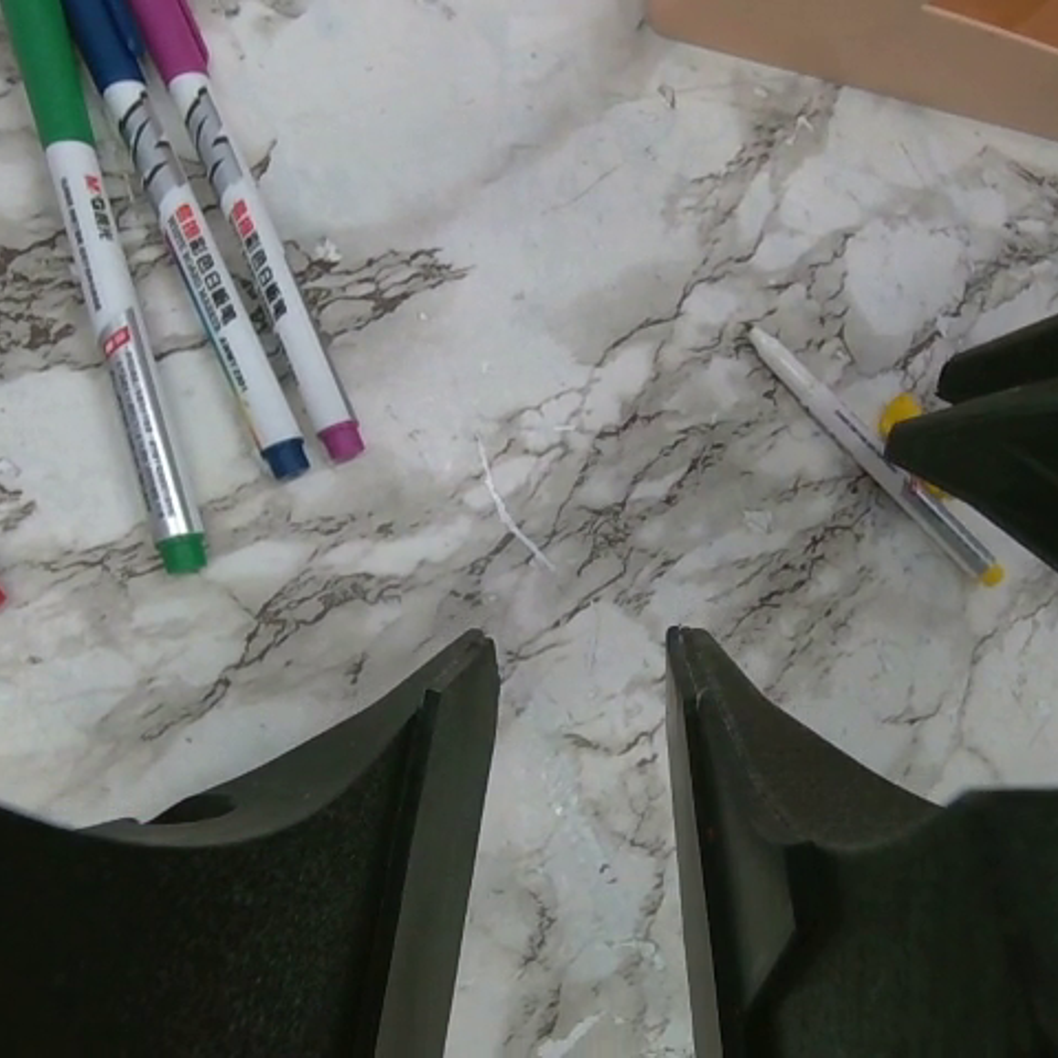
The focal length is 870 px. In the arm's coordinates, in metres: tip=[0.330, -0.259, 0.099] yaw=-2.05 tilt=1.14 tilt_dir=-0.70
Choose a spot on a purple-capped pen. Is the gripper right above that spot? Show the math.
Purple-capped pen: at (228, 170)
Where the gripper would land: (448, 676)
Gap right in the image ≈ -0.063 m
Gap up in the image ≈ 0.119 m
Image right, in the arm's axes = (cos(yaw), sin(yaw)) = (cos(-2.05), sin(-2.05)) = (-0.461, -0.887)
Image up, in the arm's axes = (-sin(yaw), cos(yaw)) = (0.887, -0.461)
Move = gap right × image right + gap up × image up = -0.063 × (-0.461, -0.887) + 0.119 × (0.887, -0.461) = (0.135, 0.001) m
Target = tip + move = (0.330, -0.259) + (0.135, 0.001) = (0.465, -0.258) m
Length of the move = √(0.135² + 0.001²) = 0.135 m
Lined up (within 0.02 m)? 0.135 ≥ 0.02, so no
